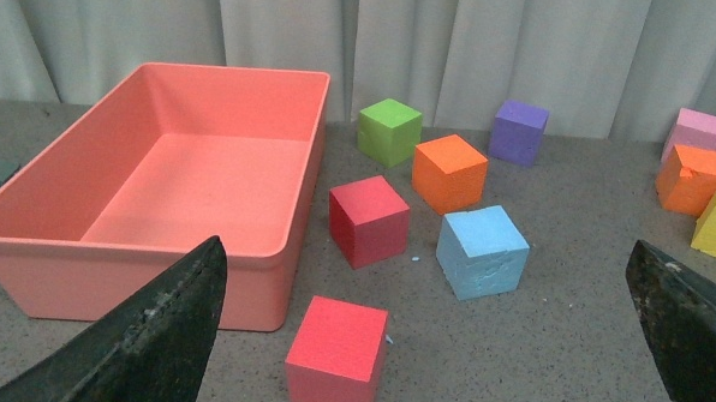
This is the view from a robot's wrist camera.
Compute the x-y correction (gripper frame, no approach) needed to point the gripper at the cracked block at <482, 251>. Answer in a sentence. The sideways and vertical offset from the gripper's axis to the cracked block at <482, 251> is 0.081 m right and 0.208 m down.
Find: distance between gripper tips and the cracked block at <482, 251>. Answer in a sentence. The Euclidean distance from the gripper fingertips to the cracked block at <482, 251> is 0.335 m.
